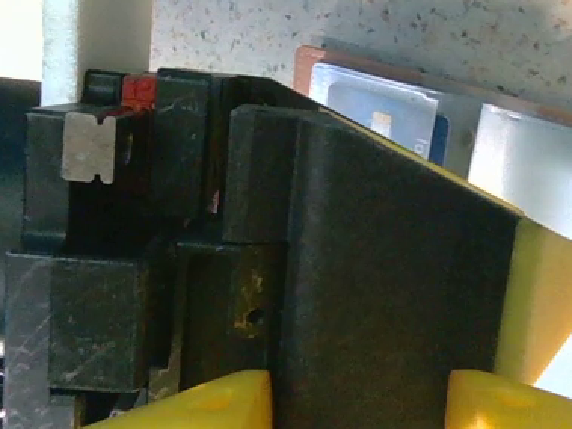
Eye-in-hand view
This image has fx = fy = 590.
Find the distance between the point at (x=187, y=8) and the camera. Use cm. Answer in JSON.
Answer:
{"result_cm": 28.9}
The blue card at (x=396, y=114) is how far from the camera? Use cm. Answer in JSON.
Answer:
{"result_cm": 18.9}
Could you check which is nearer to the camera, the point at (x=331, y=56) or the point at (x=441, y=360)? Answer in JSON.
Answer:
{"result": "point at (x=441, y=360)"}
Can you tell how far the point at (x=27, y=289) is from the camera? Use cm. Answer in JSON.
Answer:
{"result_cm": 8.1}
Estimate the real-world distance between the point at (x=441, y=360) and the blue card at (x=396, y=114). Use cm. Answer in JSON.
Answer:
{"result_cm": 11.4}
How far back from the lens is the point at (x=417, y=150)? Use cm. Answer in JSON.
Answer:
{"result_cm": 18.4}
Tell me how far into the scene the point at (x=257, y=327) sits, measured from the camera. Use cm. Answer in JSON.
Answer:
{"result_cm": 9.2}
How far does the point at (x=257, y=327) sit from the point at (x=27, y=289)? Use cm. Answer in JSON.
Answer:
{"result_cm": 3.2}
